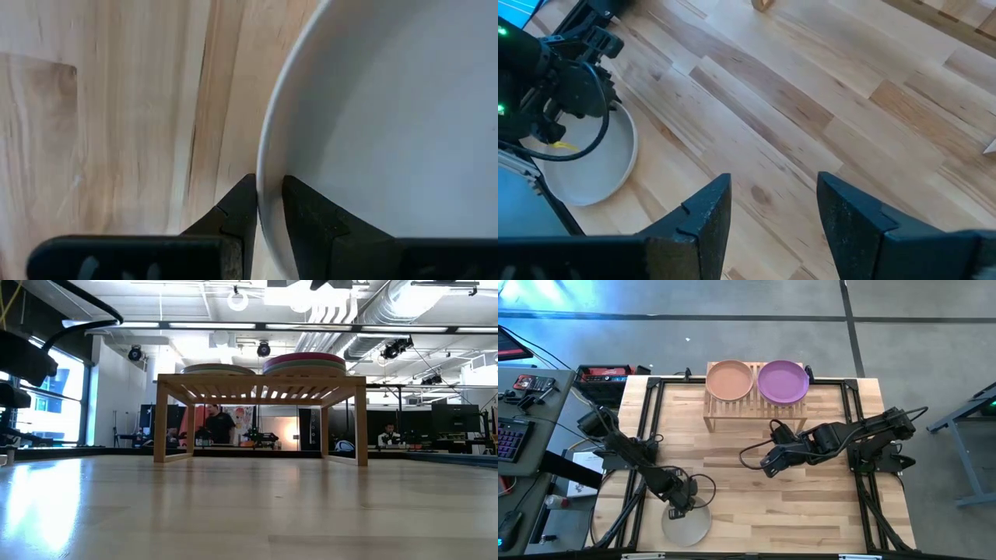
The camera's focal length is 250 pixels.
Input: How far left or right of the fingertips is the plate at pixel (595, 166)? In centimetres, please.
Output: Left: 28.4 centimetres.
Input: How far is the plate at pixel (595, 166) from me, looking through this camera? In centimetres, please.
Output: 43.7 centimetres.
